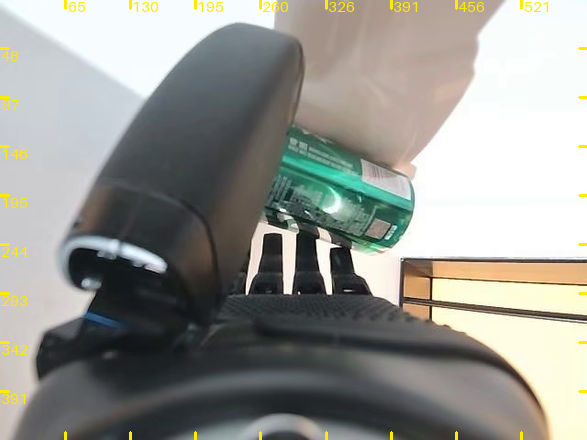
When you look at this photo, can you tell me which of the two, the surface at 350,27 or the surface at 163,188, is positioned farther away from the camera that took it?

Farther: the surface at 350,27

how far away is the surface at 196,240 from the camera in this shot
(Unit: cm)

4.9 cm, roughly.

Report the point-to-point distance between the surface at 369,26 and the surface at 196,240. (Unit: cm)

I'd say 12.0 cm.

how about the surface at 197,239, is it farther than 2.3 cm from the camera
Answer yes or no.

Yes.

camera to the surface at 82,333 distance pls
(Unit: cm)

5.2 cm or so.

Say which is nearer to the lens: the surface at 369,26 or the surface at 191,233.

It's the surface at 191,233.

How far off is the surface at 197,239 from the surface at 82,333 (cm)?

roughly 2.9 cm

